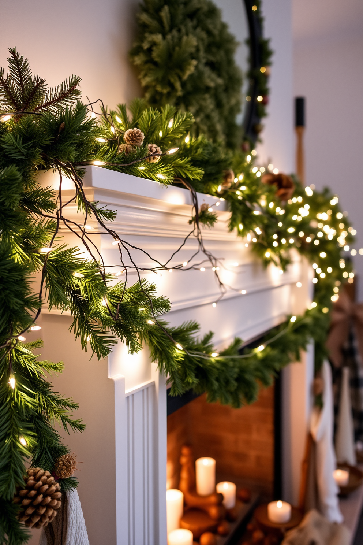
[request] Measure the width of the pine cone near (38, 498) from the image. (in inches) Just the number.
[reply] 2.5
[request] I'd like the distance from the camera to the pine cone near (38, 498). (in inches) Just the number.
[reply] 32.1
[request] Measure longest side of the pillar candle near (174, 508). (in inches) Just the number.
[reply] 3.9
